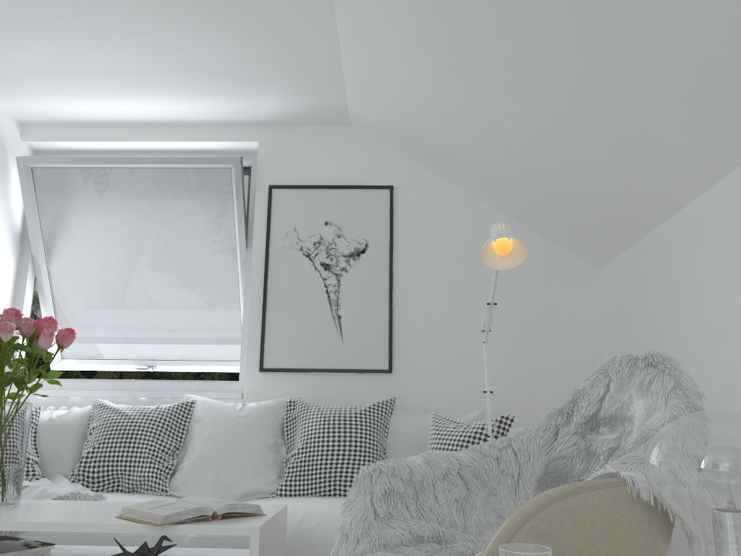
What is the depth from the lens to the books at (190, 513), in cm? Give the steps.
Edges: (118, 517), (260, 505)
Actual span parallel to the image plane: about 39.9 cm
Apparent span = sqrt((260 - 118)^2 + (517 - 505)^2) = 143 px
Focal length: about 640 px
Distance = focal length * actual span / apparent span = 640 * 39.9 / 143 = 178.6 cm
